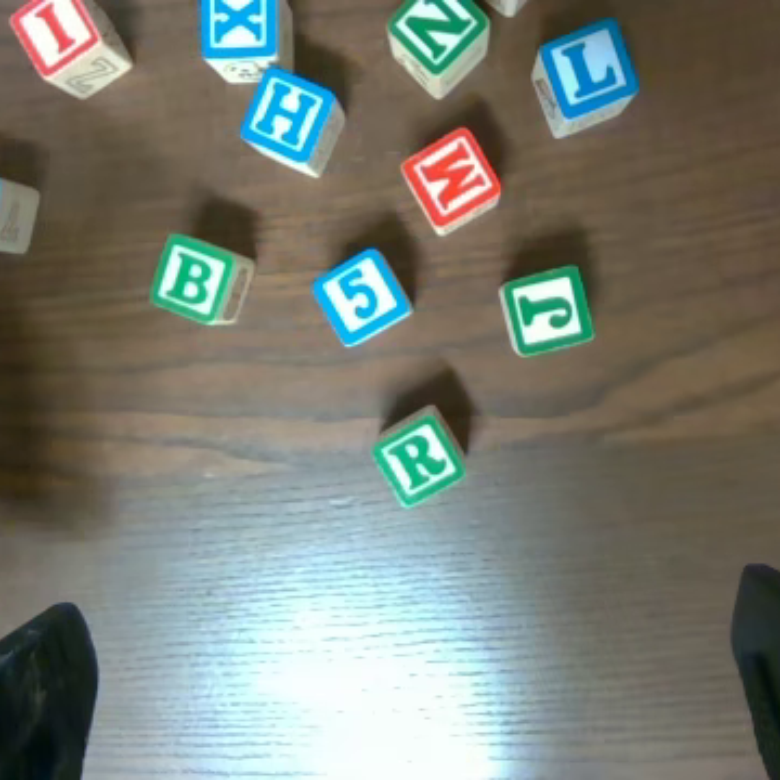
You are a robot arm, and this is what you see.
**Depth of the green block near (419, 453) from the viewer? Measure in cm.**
28.7

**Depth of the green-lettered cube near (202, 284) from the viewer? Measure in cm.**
28.8

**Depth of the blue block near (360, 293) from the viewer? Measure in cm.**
28.2

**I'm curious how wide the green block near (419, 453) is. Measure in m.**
0.032

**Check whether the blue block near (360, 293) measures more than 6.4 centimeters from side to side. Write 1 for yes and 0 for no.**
0

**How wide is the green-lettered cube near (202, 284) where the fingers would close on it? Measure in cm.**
3.6

